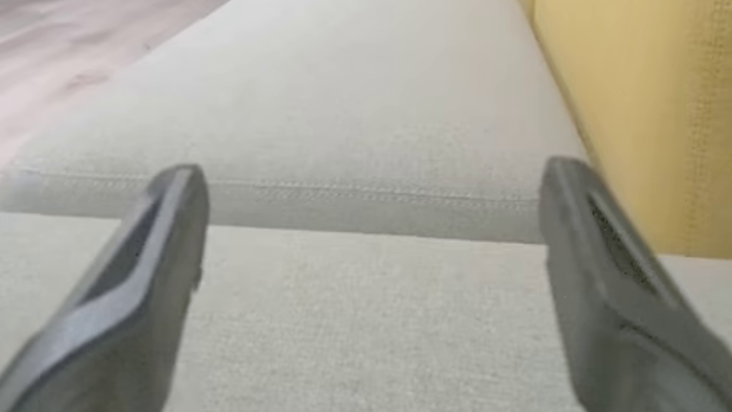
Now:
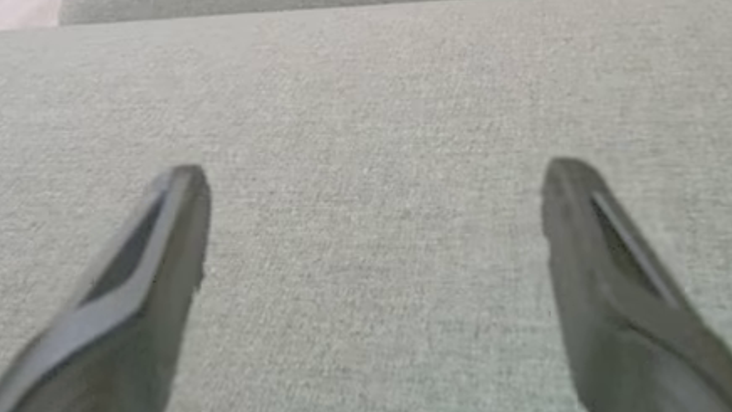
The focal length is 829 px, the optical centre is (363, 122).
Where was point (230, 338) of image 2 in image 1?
out of view
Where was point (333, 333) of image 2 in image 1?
out of view
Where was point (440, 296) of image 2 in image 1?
out of view
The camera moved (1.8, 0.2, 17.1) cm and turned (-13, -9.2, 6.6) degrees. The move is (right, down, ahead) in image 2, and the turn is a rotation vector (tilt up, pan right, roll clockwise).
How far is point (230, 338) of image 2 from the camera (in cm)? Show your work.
Same point in image 1: out of view, so can't triangulate
Depth: about 18.1 cm
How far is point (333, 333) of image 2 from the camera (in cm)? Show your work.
Same point in image 1: out of view, so can't triangulate
Depth: about 17.8 cm
